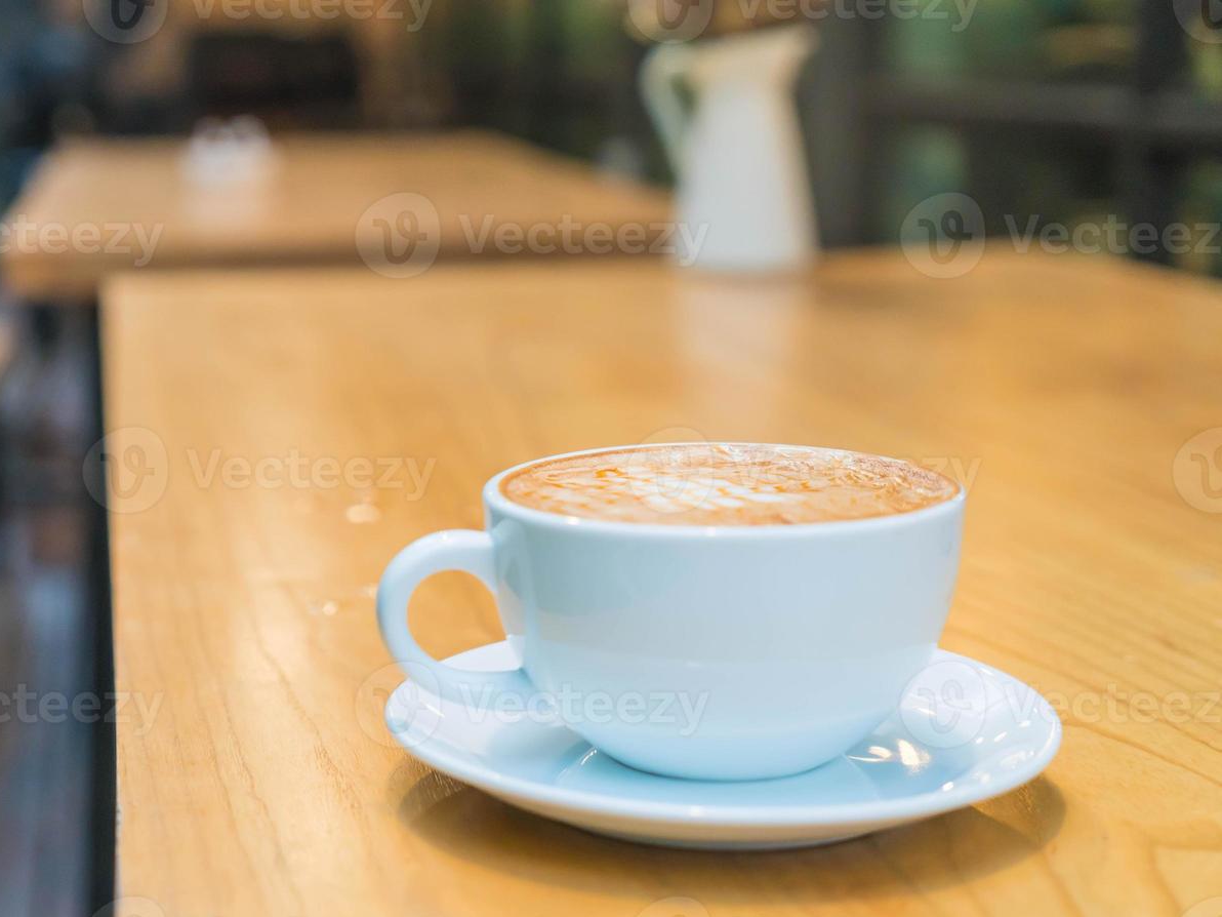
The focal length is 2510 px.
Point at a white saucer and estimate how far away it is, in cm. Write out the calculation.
Location: (820, 805)
Opposite edges: (413, 755), (1051, 755)
Apparent size = 1051 - 413 = 638 px
Real size ≈ 15.0 cm
Depth = focal length · real size / apparent size = 2510 · 15.0 / 638 = 59.0 cm
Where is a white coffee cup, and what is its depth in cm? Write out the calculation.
Location: (695, 630)
Opposite edges: (382, 622), (939, 635)
Apparent size = √((939 - 382)² + (635 - 622)²) = 557 px
Real size ≈ 12.8 cm
Depth = focal length · real size / apparent size = 2510 · 12.8 / 557 = 57.7 cm
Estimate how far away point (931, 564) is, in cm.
58.2
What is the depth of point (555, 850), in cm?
58.6
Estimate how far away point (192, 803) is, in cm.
60.6
